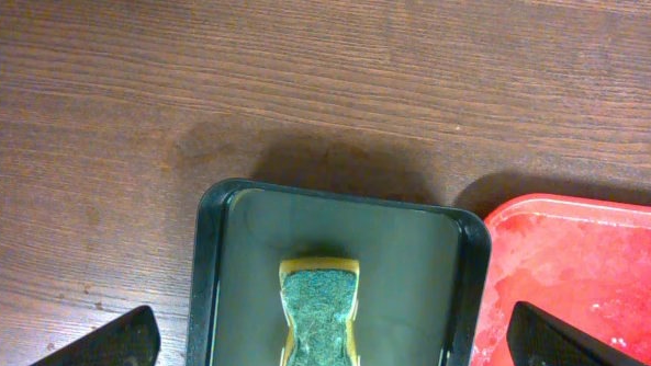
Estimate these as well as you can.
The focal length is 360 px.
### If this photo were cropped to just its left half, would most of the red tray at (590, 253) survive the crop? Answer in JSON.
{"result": "no"}

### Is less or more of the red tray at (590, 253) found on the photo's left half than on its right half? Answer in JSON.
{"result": "less"}

